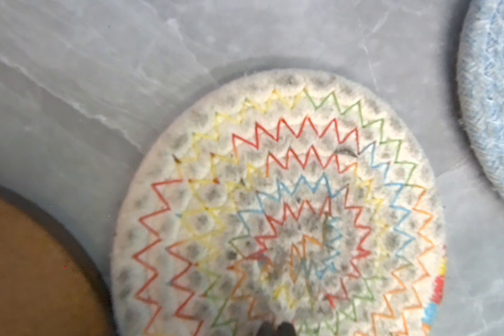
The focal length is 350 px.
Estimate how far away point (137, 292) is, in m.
0.09
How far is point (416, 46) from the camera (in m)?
0.13
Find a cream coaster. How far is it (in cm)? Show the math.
Location: (277, 218)
Endpoints: (111, 254), (447, 260)
Size in pixels = sqrt((447 - 111)^2 + (260 - 254)^2) = 336 px
Actual size ≈ 10.4 cm
Depth = focal length * actual size / size in pixels = 350 * 10.4 / 336 = 10.8 cm
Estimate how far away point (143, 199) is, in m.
0.09
